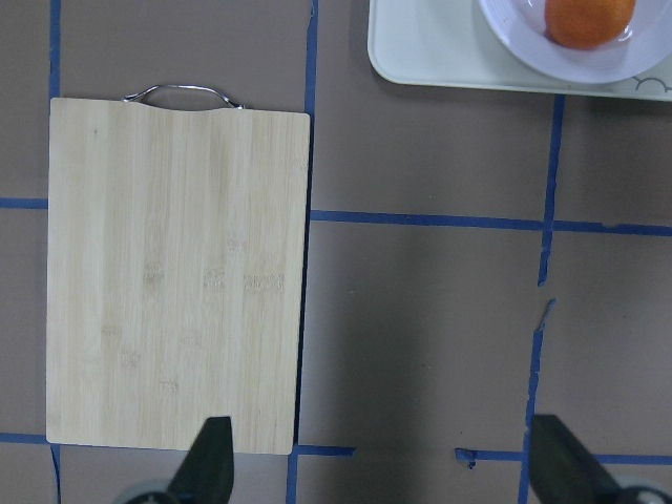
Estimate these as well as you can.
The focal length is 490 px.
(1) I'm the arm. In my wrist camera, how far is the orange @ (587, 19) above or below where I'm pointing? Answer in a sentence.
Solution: Nudge it 227 mm up.
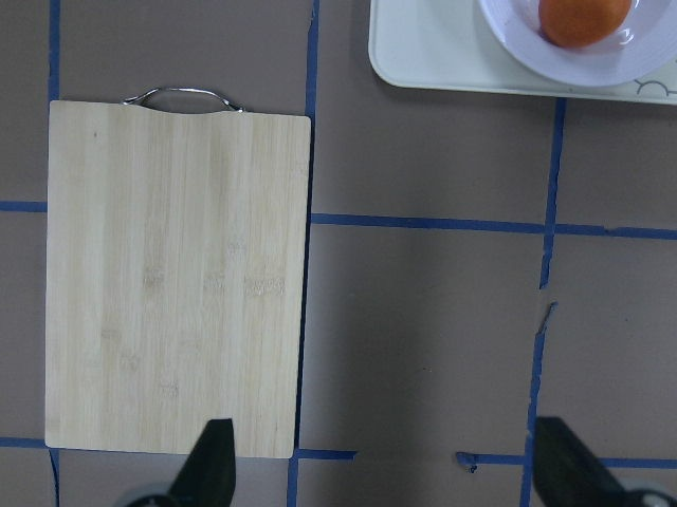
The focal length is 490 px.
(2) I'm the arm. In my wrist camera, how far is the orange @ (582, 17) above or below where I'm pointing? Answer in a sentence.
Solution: Nudge it 230 mm up.
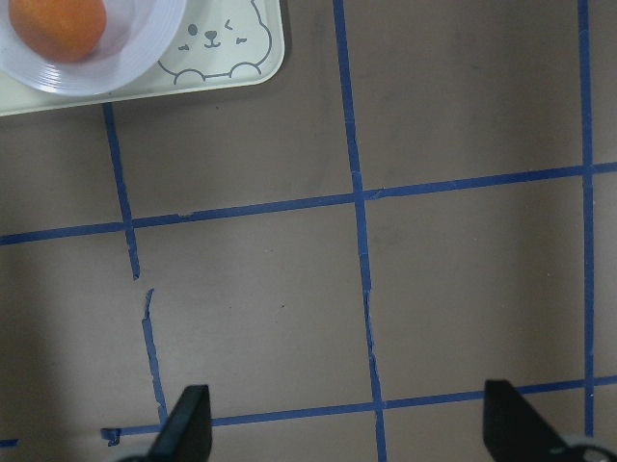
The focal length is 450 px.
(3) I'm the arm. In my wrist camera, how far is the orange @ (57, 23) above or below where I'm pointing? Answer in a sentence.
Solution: Nudge it 211 mm up.
